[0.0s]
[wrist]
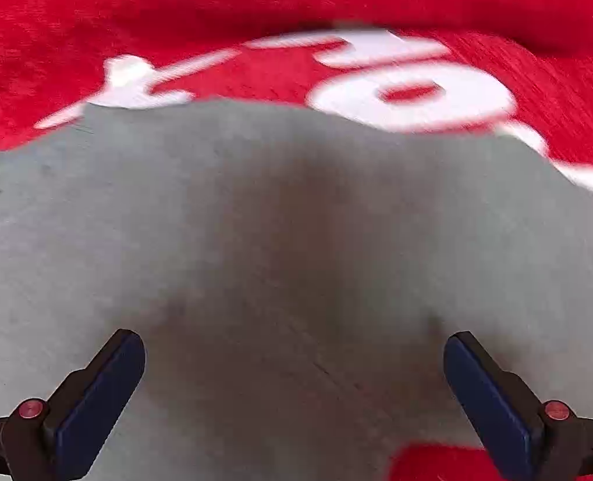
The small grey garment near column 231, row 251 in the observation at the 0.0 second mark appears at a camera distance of 146 mm.
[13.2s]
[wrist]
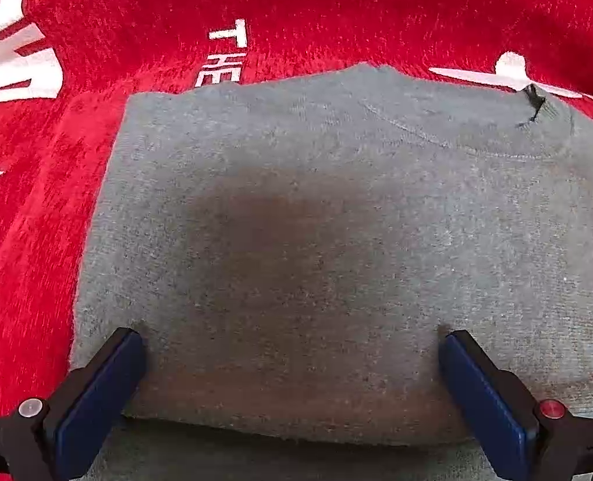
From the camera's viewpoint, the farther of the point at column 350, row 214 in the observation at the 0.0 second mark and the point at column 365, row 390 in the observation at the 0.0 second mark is the point at column 350, row 214 in the observation at the 0.0 second mark.
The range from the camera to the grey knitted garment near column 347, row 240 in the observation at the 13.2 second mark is 143 mm.
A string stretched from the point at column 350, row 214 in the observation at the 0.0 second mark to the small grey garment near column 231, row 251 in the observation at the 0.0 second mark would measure 52 mm.
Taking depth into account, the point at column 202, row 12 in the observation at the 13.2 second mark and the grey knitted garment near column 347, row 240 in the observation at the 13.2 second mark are 224 mm apart.
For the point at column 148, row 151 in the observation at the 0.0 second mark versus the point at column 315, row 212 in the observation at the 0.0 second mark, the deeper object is the point at column 148, row 151 in the observation at the 0.0 second mark.
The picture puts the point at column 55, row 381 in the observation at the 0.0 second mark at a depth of 126 mm.
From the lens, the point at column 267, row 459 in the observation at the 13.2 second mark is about 97 mm away.
